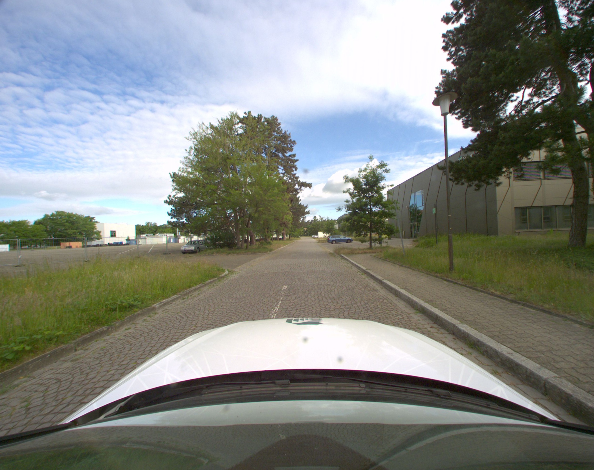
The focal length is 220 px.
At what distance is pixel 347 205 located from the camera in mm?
19112

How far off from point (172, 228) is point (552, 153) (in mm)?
31680

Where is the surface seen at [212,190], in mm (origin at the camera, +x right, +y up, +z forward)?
(-9497, 4490, 23688)

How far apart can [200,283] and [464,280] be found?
8.17 m

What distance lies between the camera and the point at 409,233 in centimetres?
3786

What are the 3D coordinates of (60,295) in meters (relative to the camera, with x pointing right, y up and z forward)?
(-4.77, -1.20, 4.41)

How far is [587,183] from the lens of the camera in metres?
9.82

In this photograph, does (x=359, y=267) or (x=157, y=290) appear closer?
(x=157, y=290)

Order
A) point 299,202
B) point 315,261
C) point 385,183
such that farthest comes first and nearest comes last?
point 299,202 > point 385,183 > point 315,261

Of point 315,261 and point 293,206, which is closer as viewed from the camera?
point 315,261

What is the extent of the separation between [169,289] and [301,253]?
1346cm

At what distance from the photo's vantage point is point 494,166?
8.76 metres

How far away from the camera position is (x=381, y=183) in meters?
17.7

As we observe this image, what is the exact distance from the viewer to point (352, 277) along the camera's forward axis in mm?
8102

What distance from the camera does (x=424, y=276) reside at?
715 centimetres

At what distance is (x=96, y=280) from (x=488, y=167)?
578 inches

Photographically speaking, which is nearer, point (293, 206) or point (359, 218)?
point (359, 218)

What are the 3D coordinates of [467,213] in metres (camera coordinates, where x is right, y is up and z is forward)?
(18.02, 2.12, 24.05)

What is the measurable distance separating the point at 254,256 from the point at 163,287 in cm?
1180

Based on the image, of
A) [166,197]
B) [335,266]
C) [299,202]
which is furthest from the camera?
[299,202]

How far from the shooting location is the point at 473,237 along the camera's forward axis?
18.8 meters

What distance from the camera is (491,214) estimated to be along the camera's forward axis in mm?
20861

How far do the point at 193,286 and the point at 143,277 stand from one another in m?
1.59
